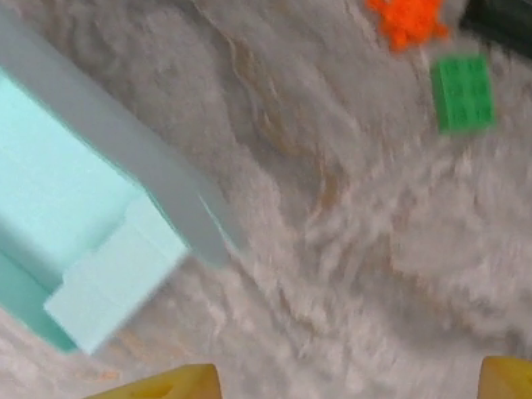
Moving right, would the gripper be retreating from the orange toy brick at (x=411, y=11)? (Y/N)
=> N
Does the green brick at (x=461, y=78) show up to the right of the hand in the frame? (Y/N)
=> Y
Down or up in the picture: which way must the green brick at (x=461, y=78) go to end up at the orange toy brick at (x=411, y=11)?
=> up
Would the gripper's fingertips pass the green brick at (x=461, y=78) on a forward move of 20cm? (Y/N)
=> N
